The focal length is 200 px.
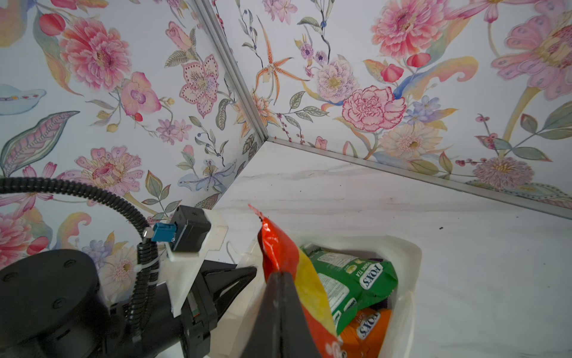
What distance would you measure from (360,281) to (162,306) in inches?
9.58

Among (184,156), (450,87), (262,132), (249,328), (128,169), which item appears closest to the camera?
(249,328)

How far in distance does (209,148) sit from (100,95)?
1.045 feet

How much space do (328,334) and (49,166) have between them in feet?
2.011

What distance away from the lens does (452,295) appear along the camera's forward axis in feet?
1.239

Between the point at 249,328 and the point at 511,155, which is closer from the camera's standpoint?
the point at 249,328

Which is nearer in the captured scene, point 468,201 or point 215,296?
point 215,296

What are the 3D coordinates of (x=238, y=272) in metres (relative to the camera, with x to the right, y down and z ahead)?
(-0.052, 0.126, 0.260)

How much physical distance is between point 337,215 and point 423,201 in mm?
211

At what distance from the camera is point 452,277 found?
0.394m

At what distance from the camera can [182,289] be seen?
7.61 inches

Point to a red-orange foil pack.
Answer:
(278, 248)

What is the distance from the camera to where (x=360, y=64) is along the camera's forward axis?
0.467 metres

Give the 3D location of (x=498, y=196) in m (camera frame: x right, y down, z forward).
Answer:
(0.509, 0.059, 0.462)

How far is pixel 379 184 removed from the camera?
56.5 cm

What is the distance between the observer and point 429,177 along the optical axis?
54.0cm

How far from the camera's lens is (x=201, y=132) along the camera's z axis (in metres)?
0.677

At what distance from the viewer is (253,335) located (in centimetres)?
6.0
